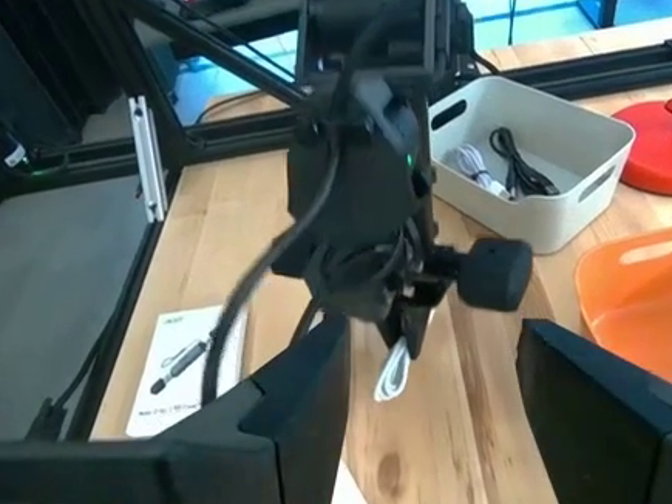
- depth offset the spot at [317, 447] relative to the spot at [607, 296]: -31 cm.
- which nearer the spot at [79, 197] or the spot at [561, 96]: The spot at [561, 96].
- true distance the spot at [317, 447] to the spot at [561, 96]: 68 cm.
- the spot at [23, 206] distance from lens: 235 cm.
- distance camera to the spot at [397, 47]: 26 cm.
